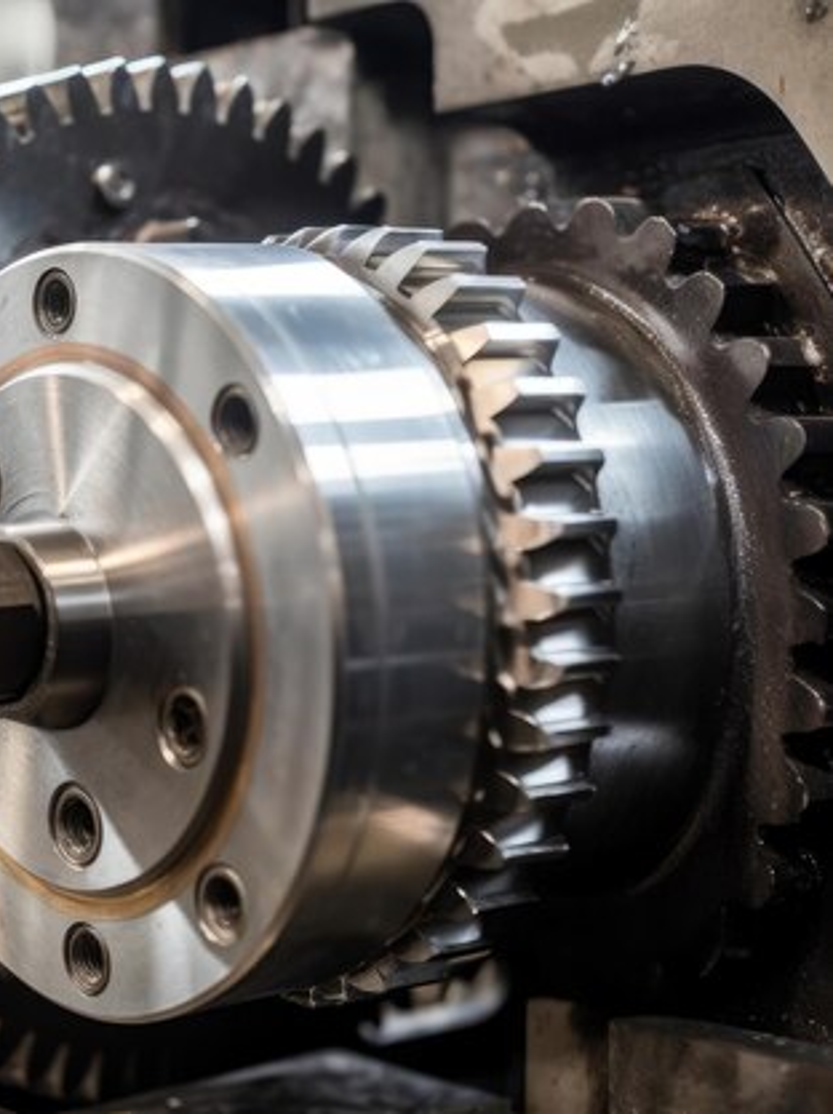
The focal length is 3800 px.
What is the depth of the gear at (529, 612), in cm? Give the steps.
Edge pixels: (408, 226), (427, 984)
Physical size ≈ 13.3 cm
Apparent size = √((427 − 408)² + (984 − 226)²) = 758 px
Distance from the camera = focal length × physical size / apparent size = 3800 × 13.3 / 758 = 66.7 cm
